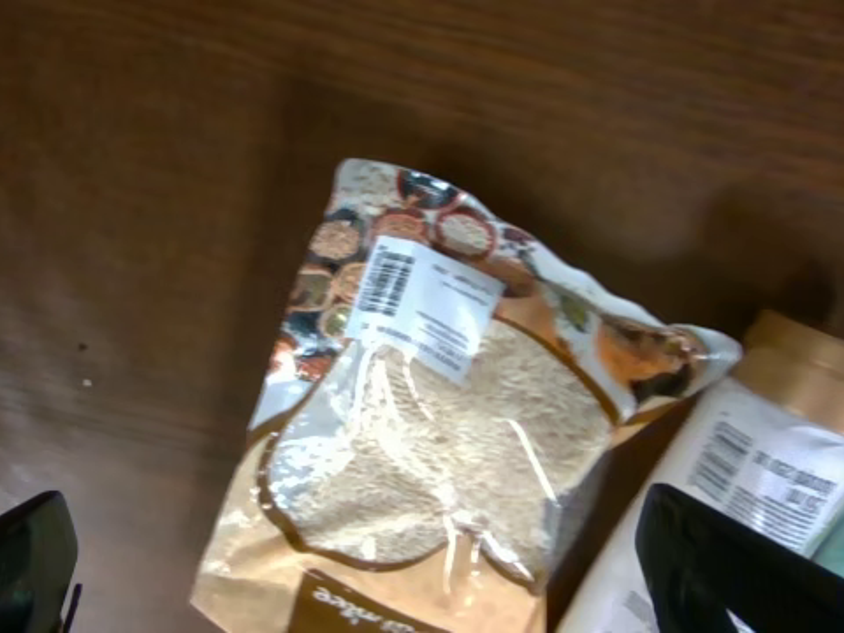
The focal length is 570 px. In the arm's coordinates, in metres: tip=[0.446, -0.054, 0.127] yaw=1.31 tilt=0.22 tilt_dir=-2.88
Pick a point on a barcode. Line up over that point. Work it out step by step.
Barcode: at (391, 266)
Where the gripper would land: (395, 327)
Offset right in the image: about -0.002 m
Offset up in the image: about 0.022 m
Image right, in the arm's axes = (cos(yaw), sin(yaw)) = (cos(1.31), sin(1.31)) = (0.258, 0.966)
Image up, in the arm's axes = (-sin(yaw), cos(yaw)) = (-0.966, 0.258)
Move = offset right * image right + offset up * image up = -0.002 * (0.258, 0.966) + 0.022 * (-0.966, 0.258) = (-0.022, 0.004) m
New position = tip + move = (0.446, -0.054) + (-0.022, 0.004) = (0.424, -0.050) m
Distance to move = sqrt((-0.022)^2 + 0.004^2) = 0.022 m
Lined up before moving (within 0.02 m)? 0.022 >= 0.02, so no
